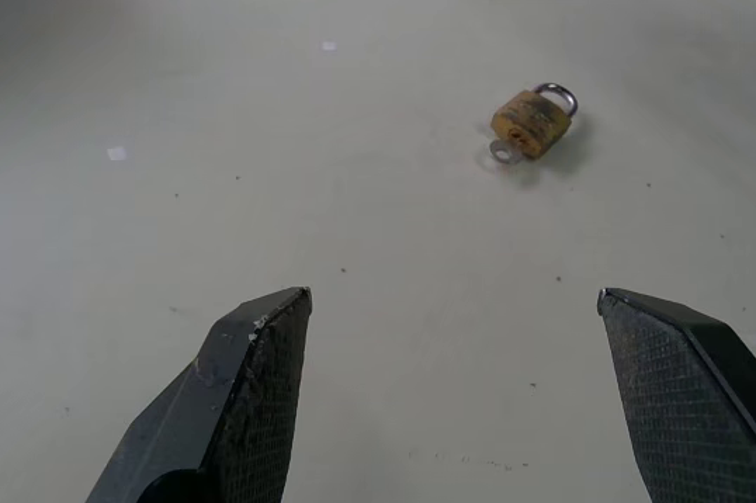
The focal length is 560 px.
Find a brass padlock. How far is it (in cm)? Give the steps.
Location: (527, 127)
Opposite edges: (508, 101), (552, 145)
Size in the image = √((552 - 508)² + (145 - 101)²) = 62 px
True size ≈ 2.3 cm
Depth = focal length · true size / size in the image = 560 · 2.3 / 62 = 20.8 cm
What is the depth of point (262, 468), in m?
0.073
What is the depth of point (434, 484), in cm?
12.7
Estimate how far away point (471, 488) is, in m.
0.129
